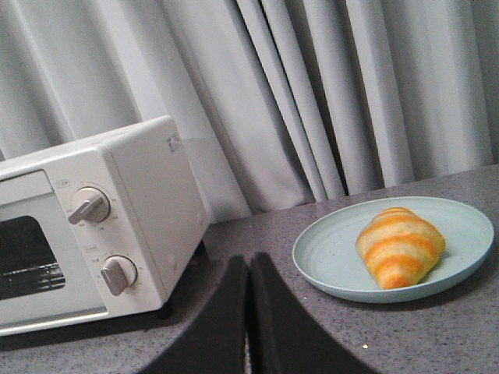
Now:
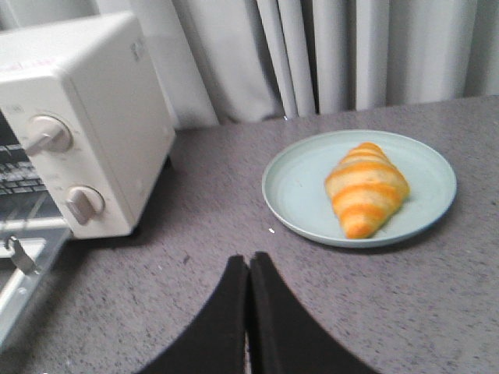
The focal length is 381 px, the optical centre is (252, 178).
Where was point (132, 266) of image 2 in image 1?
[163, 344]
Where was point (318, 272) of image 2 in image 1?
[357, 332]
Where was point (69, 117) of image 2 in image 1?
[108, 186]
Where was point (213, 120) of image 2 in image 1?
[246, 213]
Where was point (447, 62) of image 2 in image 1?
[466, 133]
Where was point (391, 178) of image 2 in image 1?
[421, 228]
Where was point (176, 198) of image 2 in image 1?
[209, 279]
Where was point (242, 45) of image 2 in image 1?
[268, 140]
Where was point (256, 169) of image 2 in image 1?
[288, 246]
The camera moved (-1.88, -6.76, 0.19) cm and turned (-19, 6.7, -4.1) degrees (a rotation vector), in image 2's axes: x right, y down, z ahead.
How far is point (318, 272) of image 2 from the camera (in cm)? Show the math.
In image 1: (357, 332)
Lens distortion: small
Corrected for the turn = (357, 332) rotated by (19, -6.7, 4.1) degrees = (298, 201)
Disparity in y = 201 - 272 = -71 px
Pixels from centre = 201 - 178 = 23 px
Depth = (focal length * move down - pixels from centre * move ahead) / disparity = (381 * (-6.76) - 23 * 0.19) / (-71) = (-2575.56 - 4.37) / (-71) = -2579.93 / (-71) = 36.3 cm
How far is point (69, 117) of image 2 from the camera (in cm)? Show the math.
In image 1: (108, 186)
Lens distortion: small
Corrected for the turn = (108, 186) rotated by (19, -6.7, 4.1) degrees = (49, 39)
Disparity in y = 39 - 117 = -78 px
Pixels from centre = 39 - 178 = -139 px
Depth = (focal length * move down - pixels from centre * move ahead) / disparity = (381 * (-6.76) - (-139) * 0.19) / (-78) = (-2575.56 - (-26.41)) / (-78) = -2549.15 / (-78) = 32.7 cm
